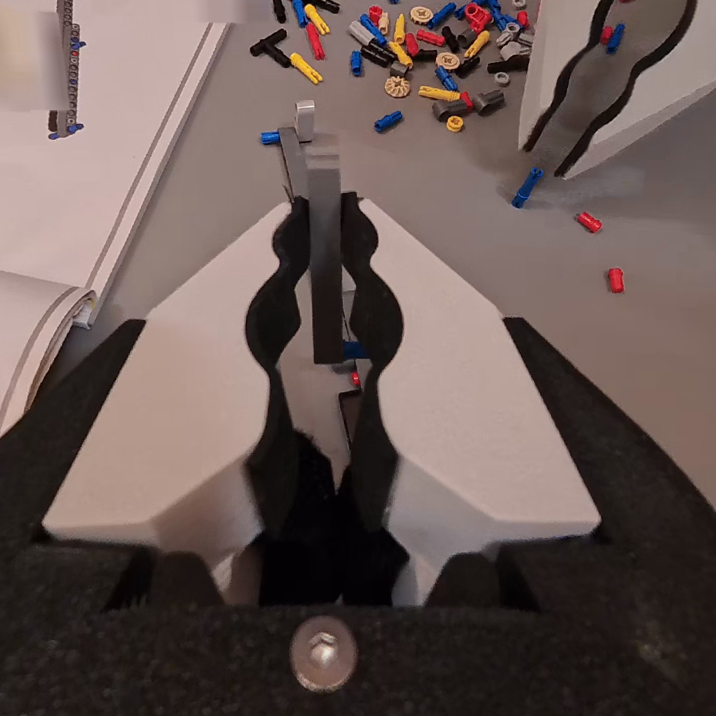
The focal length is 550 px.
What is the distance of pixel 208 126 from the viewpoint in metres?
0.244

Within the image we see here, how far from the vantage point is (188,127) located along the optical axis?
24.2cm

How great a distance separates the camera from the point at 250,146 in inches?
9.55

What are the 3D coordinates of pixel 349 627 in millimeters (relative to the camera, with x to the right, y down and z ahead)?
(-1, 24, 57)

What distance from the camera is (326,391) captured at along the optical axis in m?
0.208

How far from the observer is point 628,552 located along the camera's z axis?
6.8 centimetres

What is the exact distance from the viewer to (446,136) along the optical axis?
25.9 centimetres

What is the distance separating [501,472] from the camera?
0.075 metres

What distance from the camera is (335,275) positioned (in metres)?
0.140

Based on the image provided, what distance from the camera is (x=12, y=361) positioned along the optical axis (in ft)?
0.565

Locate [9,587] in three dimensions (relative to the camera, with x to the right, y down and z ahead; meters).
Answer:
(-0.037, 0.023, 0.061)

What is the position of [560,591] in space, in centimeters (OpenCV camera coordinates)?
(2.1, 2.4, 6.4)
